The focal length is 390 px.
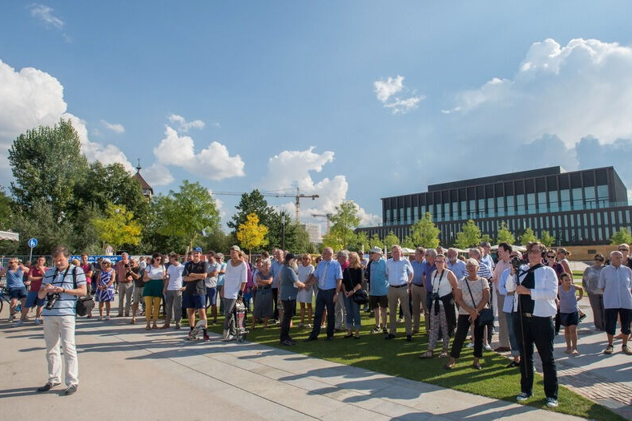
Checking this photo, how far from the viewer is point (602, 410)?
440 cm

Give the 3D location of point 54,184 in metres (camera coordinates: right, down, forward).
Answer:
(-30.51, -3.01, 47.87)

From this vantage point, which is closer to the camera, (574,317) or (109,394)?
(109,394)

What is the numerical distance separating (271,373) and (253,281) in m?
5.70

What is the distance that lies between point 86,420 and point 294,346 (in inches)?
171

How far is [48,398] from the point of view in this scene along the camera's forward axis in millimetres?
5366

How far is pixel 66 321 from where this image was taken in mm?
5764

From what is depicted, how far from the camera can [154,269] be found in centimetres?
1070

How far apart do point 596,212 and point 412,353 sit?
262ft

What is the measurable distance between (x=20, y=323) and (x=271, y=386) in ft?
31.7

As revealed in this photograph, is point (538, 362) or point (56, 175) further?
point (56, 175)

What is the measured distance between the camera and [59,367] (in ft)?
19.3

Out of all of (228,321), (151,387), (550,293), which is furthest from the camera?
(228,321)

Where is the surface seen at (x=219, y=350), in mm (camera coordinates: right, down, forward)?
(-1965, 2893, 8125)

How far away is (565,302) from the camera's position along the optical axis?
7.46 metres

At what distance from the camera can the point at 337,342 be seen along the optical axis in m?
8.60

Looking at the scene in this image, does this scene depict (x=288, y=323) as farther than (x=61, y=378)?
Yes

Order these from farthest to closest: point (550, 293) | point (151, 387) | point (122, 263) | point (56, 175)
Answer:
point (56, 175), point (122, 263), point (151, 387), point (550, 293)

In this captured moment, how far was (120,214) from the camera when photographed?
42732 mm

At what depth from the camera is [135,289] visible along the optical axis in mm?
12652

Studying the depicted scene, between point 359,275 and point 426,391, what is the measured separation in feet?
13.7

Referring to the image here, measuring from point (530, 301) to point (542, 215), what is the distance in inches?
3229

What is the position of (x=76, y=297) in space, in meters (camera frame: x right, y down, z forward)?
(-3.54, 1.30, 6.01)
